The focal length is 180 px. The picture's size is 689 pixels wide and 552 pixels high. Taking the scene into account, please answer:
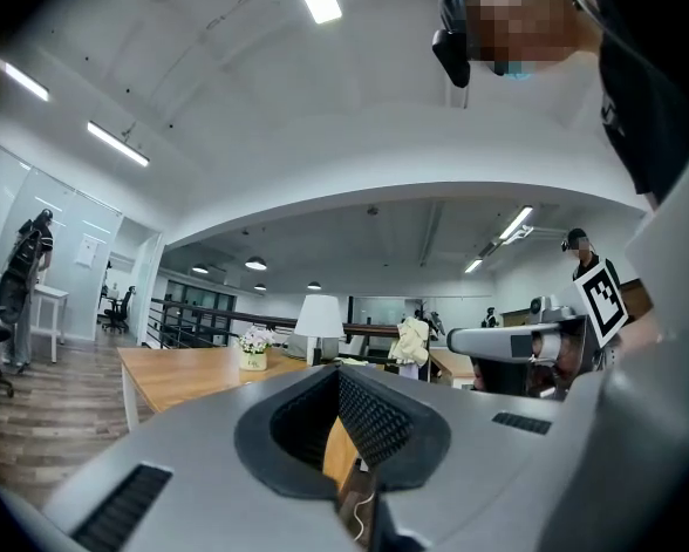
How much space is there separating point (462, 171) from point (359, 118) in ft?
4.849

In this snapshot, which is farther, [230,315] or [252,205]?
[252,205]

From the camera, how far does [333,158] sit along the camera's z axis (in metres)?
1.754

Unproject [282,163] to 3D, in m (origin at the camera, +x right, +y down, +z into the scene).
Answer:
(-0.802, -1.486, 2.035)

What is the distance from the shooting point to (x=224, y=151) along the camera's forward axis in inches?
95.91

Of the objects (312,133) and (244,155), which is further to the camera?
(244,155)

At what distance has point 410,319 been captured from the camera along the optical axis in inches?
44.22

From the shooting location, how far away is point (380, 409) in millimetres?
67

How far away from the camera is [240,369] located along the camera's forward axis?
2.144 feet

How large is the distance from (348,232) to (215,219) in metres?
2.869

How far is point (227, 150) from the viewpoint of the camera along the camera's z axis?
246.3 centimetres

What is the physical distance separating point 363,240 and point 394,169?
3.068 metres

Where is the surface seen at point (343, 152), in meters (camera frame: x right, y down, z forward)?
(-0.002, -1.363, 1.734)

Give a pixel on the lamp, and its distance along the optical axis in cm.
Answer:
(316, 319), 67.0 cm

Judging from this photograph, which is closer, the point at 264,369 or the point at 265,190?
the point at 264,369

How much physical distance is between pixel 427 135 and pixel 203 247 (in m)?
6.243

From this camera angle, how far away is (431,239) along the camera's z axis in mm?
4176

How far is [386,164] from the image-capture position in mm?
1512
